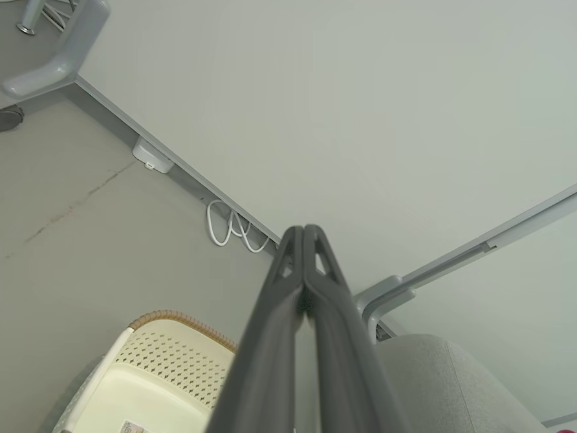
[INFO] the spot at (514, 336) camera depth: 100 centimetres.
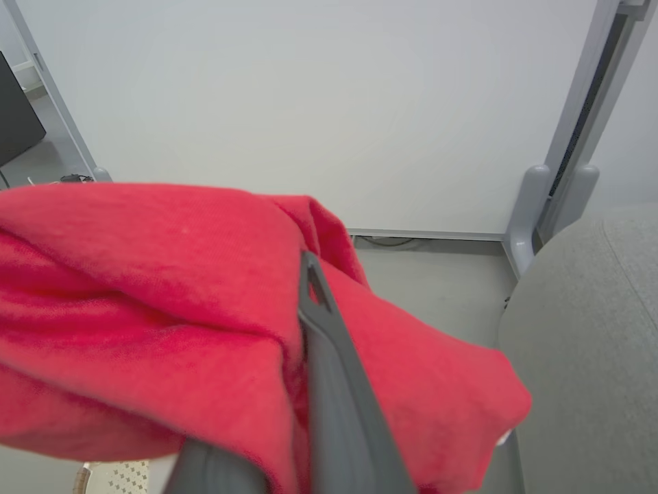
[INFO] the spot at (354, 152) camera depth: 66 centimetres.
